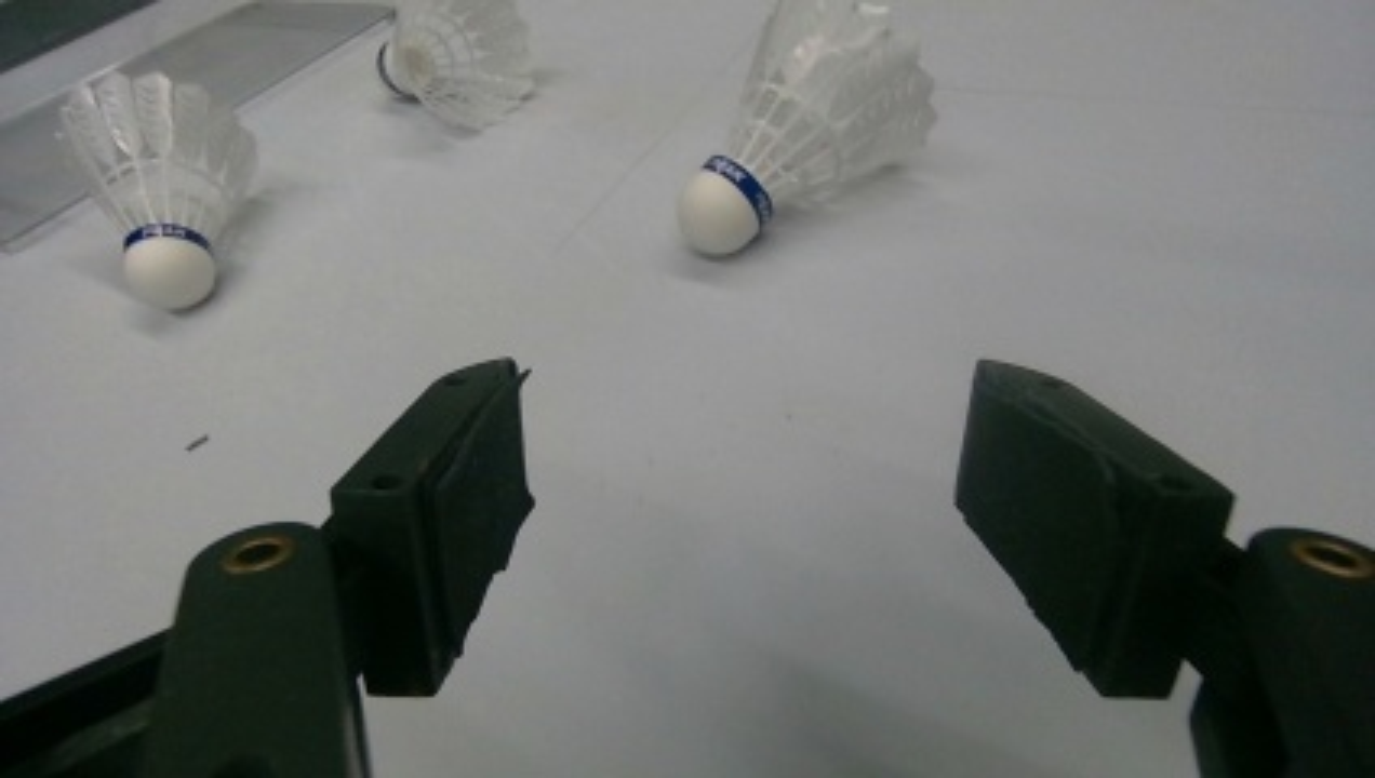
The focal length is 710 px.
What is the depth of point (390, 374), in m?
0.205
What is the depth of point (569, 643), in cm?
14.2
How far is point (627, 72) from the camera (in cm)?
32.3
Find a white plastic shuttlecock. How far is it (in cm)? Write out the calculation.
Position in the image: (163, 150)
Opposite edges: (135, 83), (216, 267)
Size in pixels = sqrt((216 - 135)^2 + (267 - 83)^2) = 201 px
Real size ≈ 7.0 cm
Distance = focal length * real size / size in pixels = 710 * 7.0 / 201 = 24.7 cm
